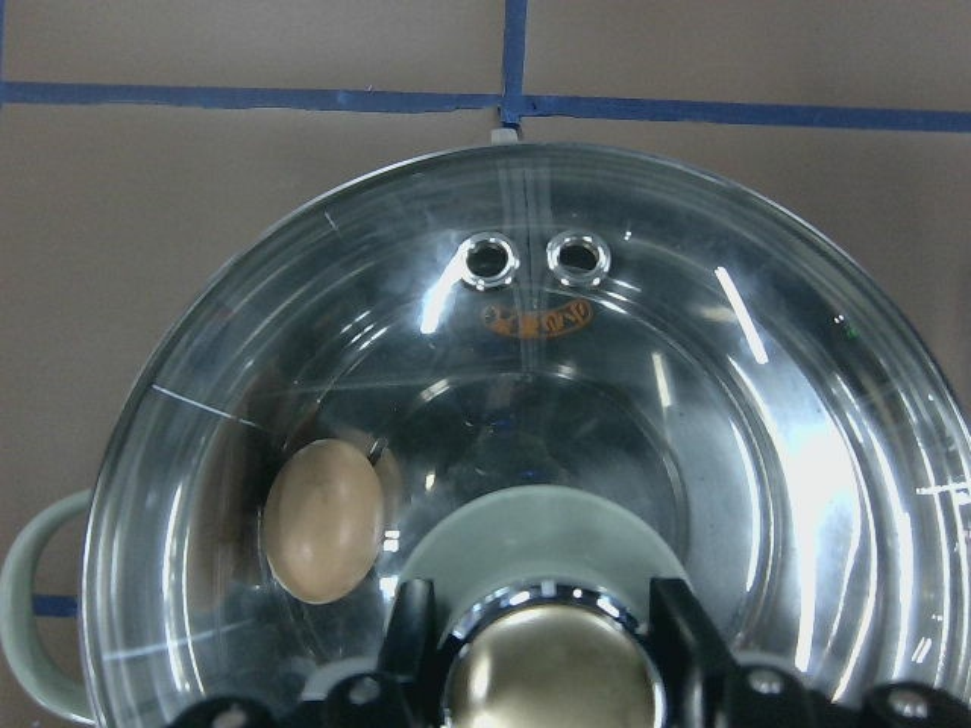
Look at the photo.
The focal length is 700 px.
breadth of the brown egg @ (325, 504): 0.041 m
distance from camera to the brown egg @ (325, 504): 0.247 m
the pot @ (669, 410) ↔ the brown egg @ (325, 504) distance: 0.133 m
